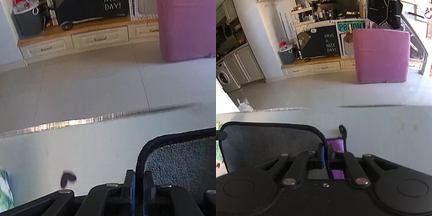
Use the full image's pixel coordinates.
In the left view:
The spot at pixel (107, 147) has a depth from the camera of 35.8 centimeters.
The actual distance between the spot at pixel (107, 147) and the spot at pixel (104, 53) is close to 158.7 centimeters.
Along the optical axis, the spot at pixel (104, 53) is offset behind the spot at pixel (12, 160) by 148.1 centimeters.
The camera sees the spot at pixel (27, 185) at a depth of 33.1 centimeters.
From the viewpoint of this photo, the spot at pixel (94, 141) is 37.0 centimeters away.
